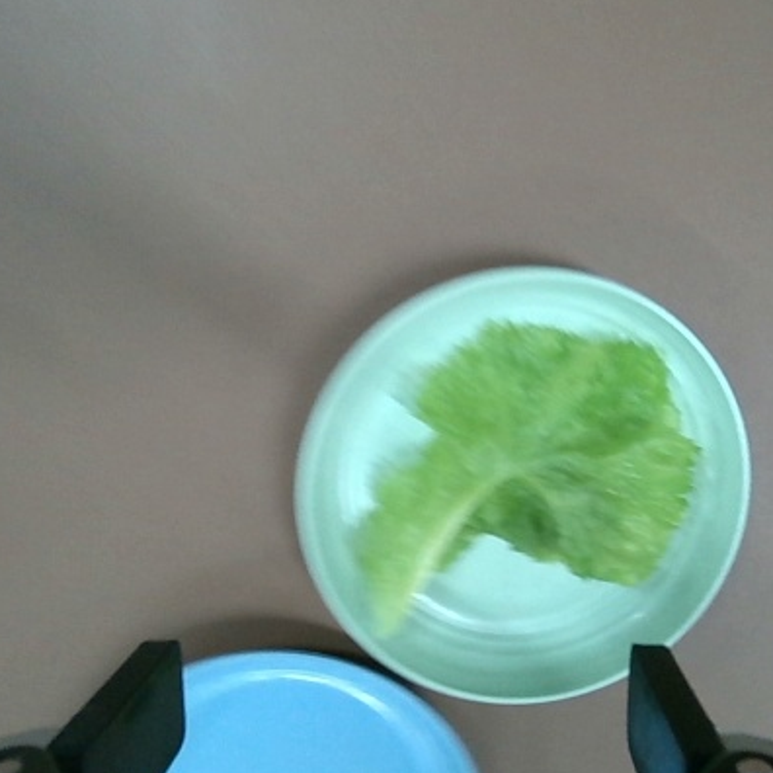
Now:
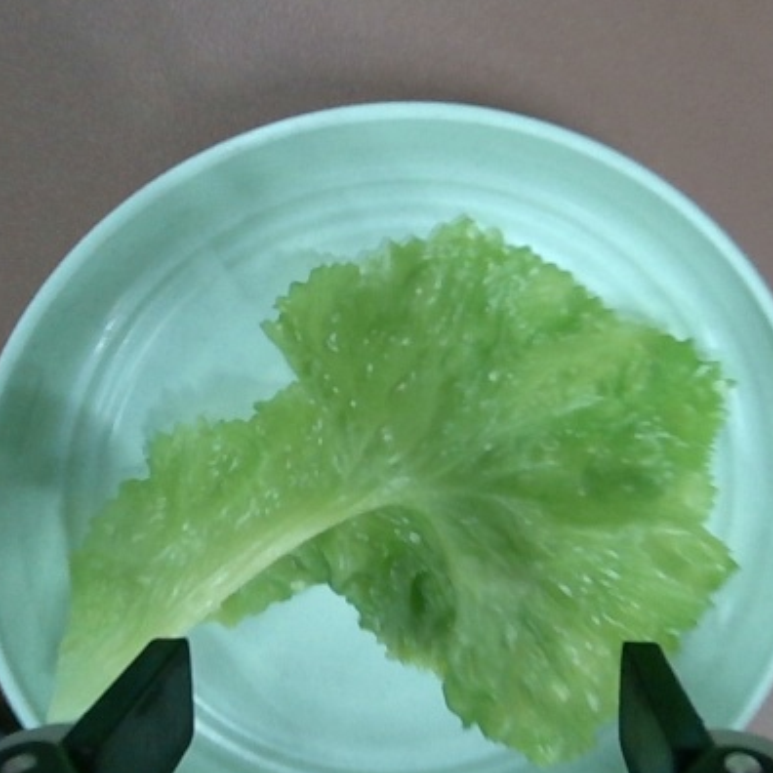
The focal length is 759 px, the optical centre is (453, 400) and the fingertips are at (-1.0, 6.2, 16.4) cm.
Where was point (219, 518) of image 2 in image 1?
[422, 514]
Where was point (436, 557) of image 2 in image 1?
[537, 498]
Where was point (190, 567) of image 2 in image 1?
[417, 543]
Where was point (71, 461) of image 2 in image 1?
[342, 513]
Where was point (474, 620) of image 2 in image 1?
[568, 522]
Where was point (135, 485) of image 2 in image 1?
[375, 514]
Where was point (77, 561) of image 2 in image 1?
[361, 558]
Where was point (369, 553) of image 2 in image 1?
[504, 508]
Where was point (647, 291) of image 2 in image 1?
[602, 322]
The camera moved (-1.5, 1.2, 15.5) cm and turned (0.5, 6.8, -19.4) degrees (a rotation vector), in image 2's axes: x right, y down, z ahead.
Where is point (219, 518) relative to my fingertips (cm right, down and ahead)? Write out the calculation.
In image 1: (422, 514)
Lens distortion: small
Corrected for the turn = (422, 514) rotated by (-0.5, -6.8, 19.4) degrees = (294, 490)
Parallax in x = 294 − 219 = 75 px
Pixels from centre = 294 − 453 = -159 px
Depth = (focal length × move right − pixels from centre × move ahead) / parallax = (759 × (-1.5) − (-159) × 15.5) / 75 = (-1138.5 − (-2464.5)) / 75 = 1326 / 75 = 17.7 cm
Right of the camera = (x − centre x) × depth / focal length = (219 − 453) × 17.7 / 759 = -5.5 cm
Down from the camera = (y − centre y) × depth / focal length = (518 − 400) × 17.7 / 759 = 2.8 cm
Offset = (right, down, depth) − fingertips = (-5.5, 2.8, 17.7) − (-1.0, 6.2, 16.4) = (-4.5, -3.4, 1.3) cm
Is that point where the fingertips would close? no
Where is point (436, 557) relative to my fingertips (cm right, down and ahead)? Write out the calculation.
In image 1: (537, 498)
Lens distortion: too large to triangulate
Depth by eye ≈ 18.3 cm
Right of the camera = (x − centre x) × depth / focal length = (436 − 453) × 18.3 / 759 = -0.4 cm
Down from the camera = (y − centre y) × depth / focal length = (557 − 400) × 18.3 / 759 = 3.8 cm
Offset = (right, down, depth) − fingertips = (-0.4, 3.8, 18.3) − (-1.0, 6.2, 16.4) = (0.6, -2.4, 1.9) cm
Is that point where the fingertips would close? no
